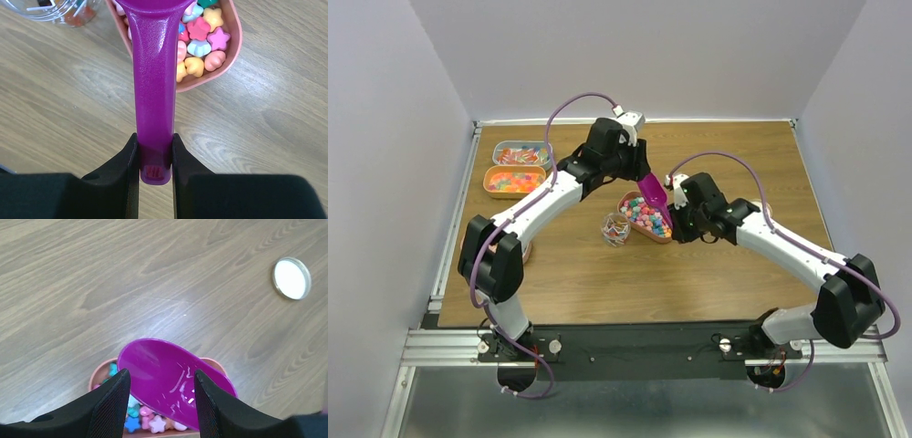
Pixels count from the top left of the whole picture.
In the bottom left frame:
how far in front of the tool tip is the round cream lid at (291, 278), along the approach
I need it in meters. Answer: 0.305
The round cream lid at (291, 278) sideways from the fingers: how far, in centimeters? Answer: right: 24.2
